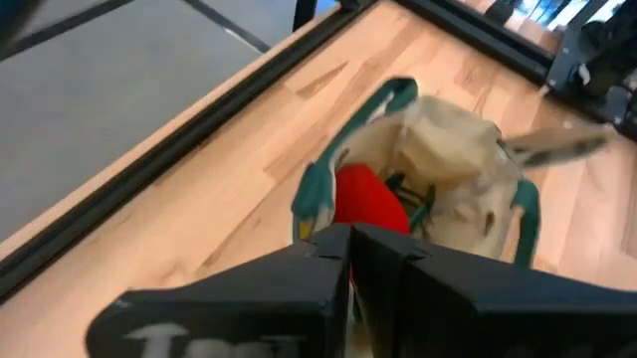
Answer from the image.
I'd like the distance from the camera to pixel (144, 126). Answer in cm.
130.0
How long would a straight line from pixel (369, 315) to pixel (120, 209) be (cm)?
29.3
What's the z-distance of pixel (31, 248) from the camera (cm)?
25.5
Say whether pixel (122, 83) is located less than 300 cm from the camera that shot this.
Yes.
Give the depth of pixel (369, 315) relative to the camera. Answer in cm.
8.4
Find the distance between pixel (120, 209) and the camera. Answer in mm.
299
